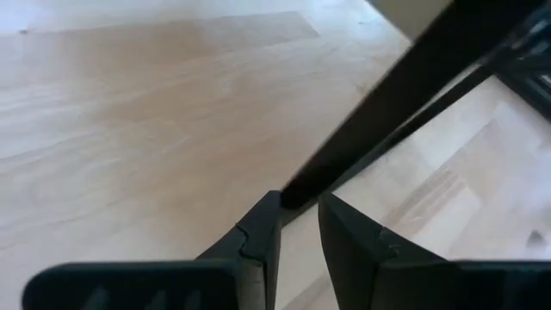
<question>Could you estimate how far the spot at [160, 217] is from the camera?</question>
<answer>approx. 0.154 meters</answer>
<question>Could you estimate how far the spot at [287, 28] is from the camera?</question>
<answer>approx. 0.308 meters</answer>
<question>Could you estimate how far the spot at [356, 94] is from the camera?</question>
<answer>approx. 0.285 meters</answer>
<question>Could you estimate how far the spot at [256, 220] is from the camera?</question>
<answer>approx. 0.079 meters</answer>
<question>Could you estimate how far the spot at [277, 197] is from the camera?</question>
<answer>approx. 0.099 meters</answer>
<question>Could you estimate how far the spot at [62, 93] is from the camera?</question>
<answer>approx. 0.174 meters</answer>
